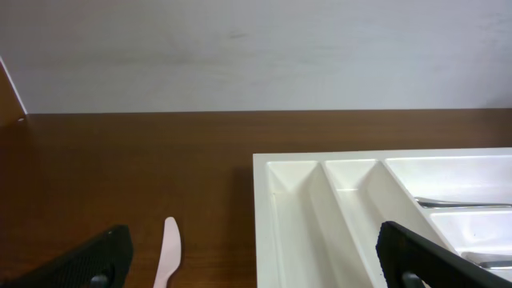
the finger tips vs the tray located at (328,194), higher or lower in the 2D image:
lower
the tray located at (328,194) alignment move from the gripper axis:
0.087 meters right; 0.121 meters down
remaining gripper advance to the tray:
0.185 meters
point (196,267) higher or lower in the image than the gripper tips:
lower
